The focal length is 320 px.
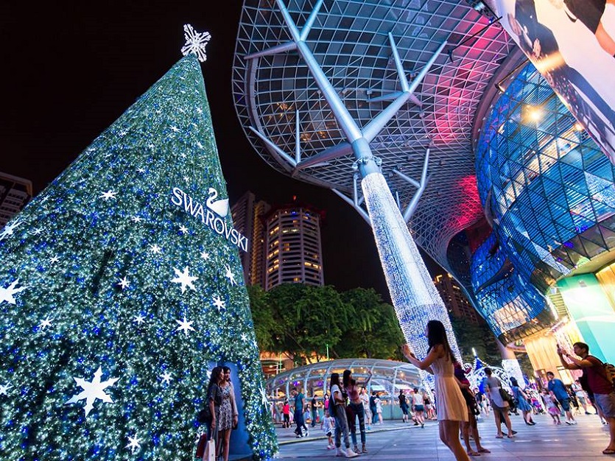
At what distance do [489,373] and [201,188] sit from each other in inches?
298

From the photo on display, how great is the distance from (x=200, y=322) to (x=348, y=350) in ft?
87.8

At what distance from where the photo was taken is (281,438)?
36.0ft

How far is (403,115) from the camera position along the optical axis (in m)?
26.7

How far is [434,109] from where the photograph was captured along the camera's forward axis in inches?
1054

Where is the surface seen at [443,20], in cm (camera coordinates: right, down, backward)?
(872, -1355, -2126)

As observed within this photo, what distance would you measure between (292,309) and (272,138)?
1460 cm

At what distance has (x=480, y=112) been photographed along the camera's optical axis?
26809mm

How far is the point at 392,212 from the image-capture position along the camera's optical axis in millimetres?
15595

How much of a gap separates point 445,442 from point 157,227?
4.29 meters

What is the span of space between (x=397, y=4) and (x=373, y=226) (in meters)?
14.7

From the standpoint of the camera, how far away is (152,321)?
151 inches

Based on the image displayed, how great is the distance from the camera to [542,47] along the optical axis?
3.49 metres

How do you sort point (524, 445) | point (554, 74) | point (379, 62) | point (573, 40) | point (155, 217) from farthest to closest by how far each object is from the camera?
point (379, 62) > point (524, 445) > point (155, 217) > point (554, 74) > point (573, 40)

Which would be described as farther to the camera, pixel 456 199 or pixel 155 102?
pixel 456 199

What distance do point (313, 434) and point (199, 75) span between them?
41.8 feet

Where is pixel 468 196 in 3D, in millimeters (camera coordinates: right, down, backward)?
(18976, -3963, -39185)

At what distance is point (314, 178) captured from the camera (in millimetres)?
29261

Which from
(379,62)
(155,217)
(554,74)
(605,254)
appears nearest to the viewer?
(554,74)

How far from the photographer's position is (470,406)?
6047mm

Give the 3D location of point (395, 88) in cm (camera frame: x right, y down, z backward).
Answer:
(661, -1077, -2476)

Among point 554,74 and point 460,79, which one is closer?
point 554,74

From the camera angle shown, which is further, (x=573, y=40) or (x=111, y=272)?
(x=111, y=272)
